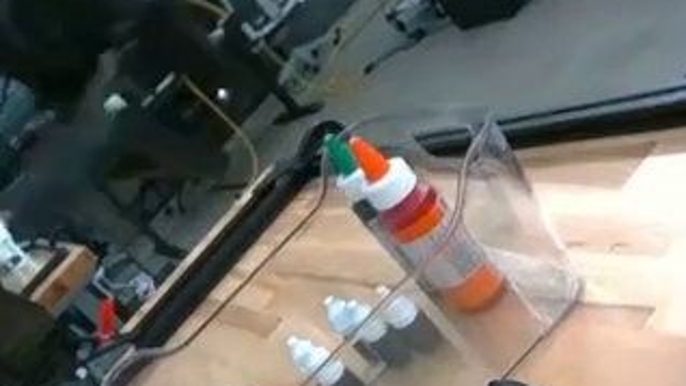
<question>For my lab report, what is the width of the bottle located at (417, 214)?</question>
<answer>Roughly 3.2 cm</answer>
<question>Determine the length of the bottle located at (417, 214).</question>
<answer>Roughly 11.3 cm</answer>
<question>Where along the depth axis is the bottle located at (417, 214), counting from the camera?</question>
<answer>Roughly 37.9 cm</answer>
